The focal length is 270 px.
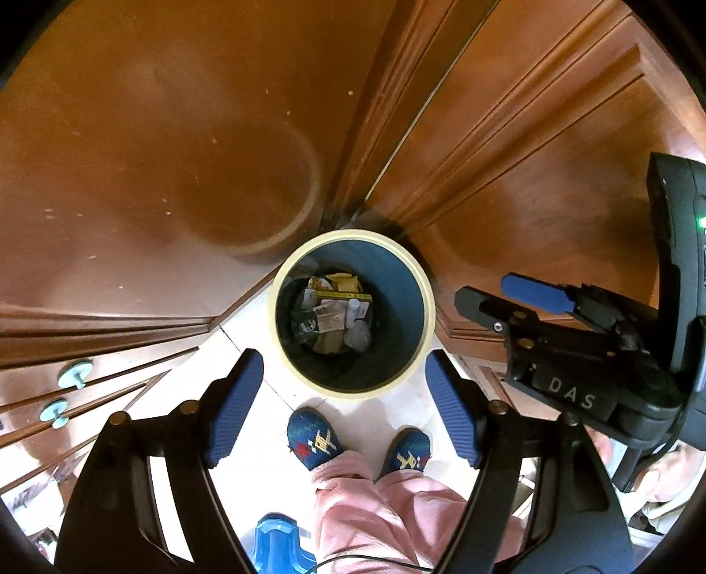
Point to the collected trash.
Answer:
[333,316]

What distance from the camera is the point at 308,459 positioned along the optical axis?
0.521m

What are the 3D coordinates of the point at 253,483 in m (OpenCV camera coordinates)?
(-0.246, 0.537, 0.549)

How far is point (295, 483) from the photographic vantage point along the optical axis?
565 mm

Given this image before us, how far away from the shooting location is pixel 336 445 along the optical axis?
53.8cm

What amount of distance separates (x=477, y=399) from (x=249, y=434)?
0.661 m

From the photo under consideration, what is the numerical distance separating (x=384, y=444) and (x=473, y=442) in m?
0.656

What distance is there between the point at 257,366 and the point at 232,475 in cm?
69.9

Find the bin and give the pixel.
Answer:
(283, 340)

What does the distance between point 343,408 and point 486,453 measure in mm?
608

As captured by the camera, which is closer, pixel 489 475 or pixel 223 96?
pixel 489 475

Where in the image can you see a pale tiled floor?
(247, 336)

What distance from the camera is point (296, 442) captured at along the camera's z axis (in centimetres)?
54.1

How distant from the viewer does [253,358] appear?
10.9 cm

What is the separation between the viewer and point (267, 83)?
89 millimetres

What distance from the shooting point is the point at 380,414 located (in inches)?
24.38

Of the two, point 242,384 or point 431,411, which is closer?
point 242,384

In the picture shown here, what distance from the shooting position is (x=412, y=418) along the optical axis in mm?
628

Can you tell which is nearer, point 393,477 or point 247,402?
point 247,402

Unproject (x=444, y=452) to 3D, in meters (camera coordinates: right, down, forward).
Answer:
(0.278, 0.486, 0.629)
